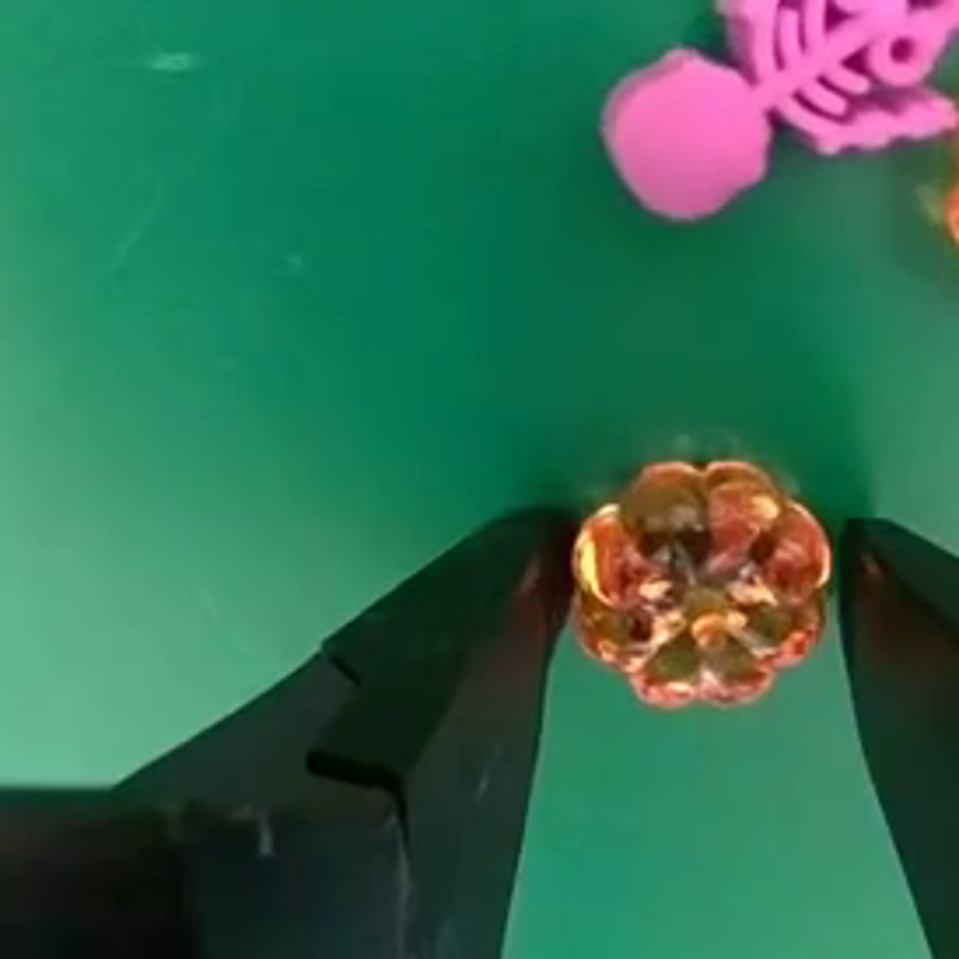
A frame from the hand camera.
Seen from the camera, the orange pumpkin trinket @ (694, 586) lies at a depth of 93 mm.
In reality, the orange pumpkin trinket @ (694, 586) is 20 mm wide.
